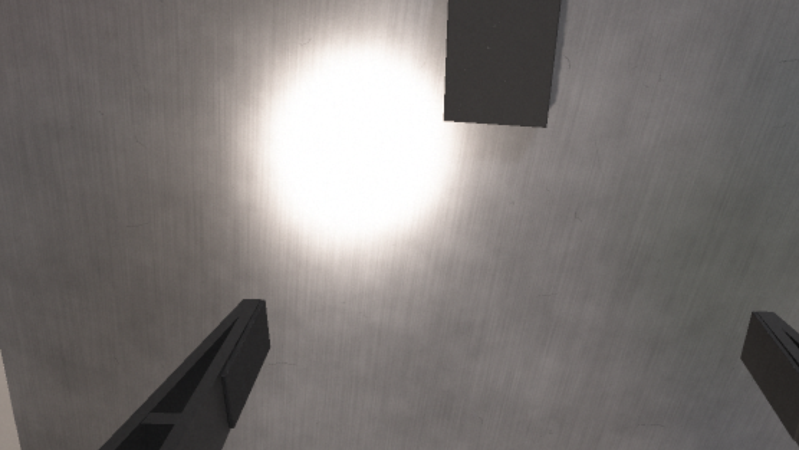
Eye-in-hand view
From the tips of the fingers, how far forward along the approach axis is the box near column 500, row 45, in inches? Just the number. 8.3
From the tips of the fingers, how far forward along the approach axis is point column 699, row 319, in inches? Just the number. 9.1
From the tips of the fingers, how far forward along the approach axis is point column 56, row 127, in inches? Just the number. 9.8
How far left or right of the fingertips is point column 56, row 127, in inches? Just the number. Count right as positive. -9.3
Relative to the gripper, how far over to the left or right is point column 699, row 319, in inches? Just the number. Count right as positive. 5.5
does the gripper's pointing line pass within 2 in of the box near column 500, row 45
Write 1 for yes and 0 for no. 1
